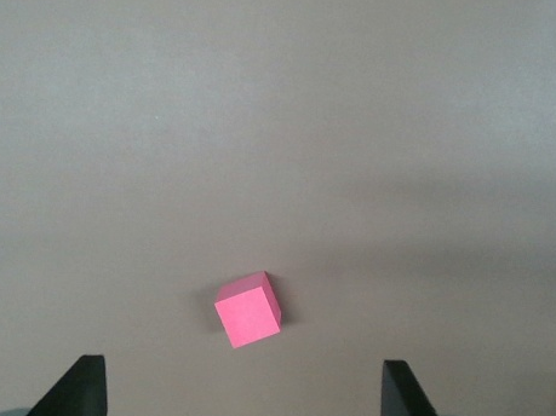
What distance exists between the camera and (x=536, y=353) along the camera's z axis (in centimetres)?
59.7

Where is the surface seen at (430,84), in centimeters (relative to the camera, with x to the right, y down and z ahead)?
(17.8, -14.5, 54.9)

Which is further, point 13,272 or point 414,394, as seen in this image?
point 13,272

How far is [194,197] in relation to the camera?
579 mm

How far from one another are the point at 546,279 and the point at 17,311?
67.8 cm

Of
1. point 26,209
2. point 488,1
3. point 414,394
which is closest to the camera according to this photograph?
point 414,394

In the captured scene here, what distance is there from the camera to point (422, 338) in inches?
23.56

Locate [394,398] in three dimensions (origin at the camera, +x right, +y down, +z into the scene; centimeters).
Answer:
(3.4, 5.6, 13.6)

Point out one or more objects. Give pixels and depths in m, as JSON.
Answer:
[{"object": "loose pink-red cube", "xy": [247, 311], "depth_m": 0.538}]

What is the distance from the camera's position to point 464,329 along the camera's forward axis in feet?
1.951

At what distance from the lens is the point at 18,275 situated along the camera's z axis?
23.72 inches

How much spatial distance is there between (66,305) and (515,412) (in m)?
0.603

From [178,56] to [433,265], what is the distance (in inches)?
15.75

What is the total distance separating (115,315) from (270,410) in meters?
0.240

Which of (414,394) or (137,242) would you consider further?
(137,242)

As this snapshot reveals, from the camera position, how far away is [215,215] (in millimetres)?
582

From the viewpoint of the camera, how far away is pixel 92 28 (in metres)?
0.551

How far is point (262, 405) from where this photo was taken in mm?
620
